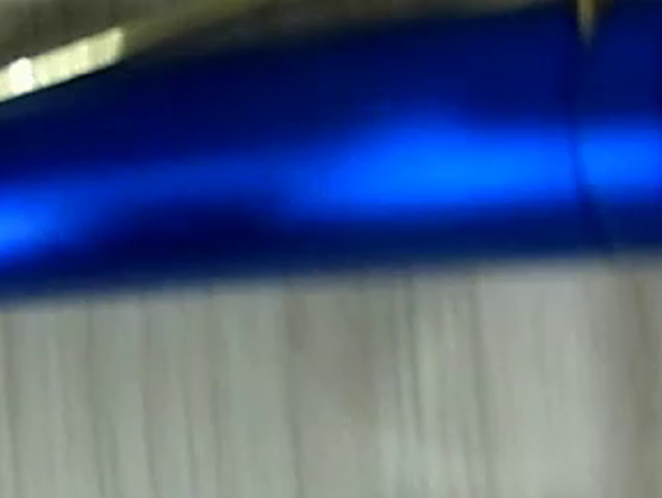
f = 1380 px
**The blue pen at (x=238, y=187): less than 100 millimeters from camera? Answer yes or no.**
yes

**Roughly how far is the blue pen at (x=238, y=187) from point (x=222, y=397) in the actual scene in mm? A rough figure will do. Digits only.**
17

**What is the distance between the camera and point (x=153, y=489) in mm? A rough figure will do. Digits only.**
82

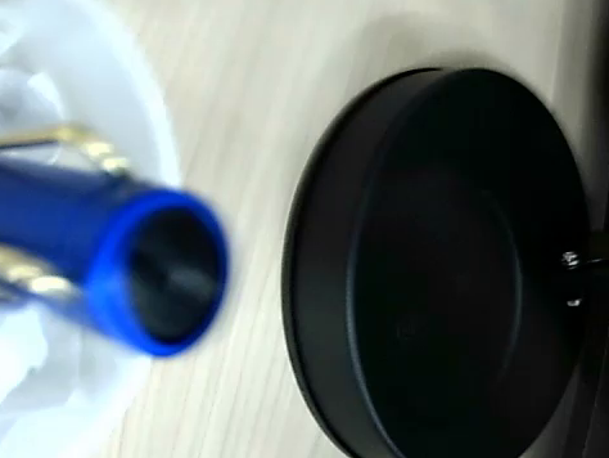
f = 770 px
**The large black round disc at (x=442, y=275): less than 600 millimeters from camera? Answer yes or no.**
yes

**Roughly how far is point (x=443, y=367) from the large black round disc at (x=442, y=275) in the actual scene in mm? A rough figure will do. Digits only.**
36

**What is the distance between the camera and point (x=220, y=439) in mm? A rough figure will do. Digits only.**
230

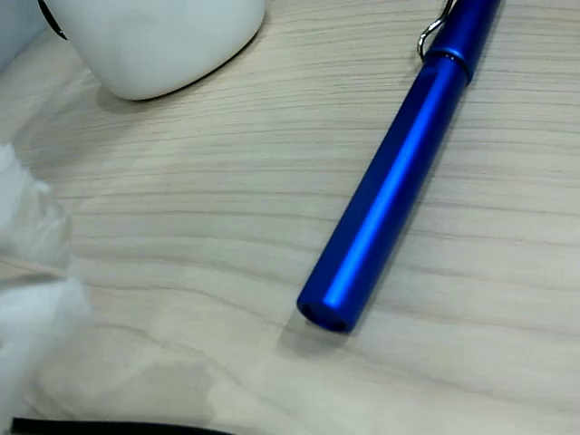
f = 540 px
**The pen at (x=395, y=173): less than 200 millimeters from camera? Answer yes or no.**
yes

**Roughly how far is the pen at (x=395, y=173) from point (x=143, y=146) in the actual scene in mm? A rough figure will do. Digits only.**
95

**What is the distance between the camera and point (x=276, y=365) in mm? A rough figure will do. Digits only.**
93

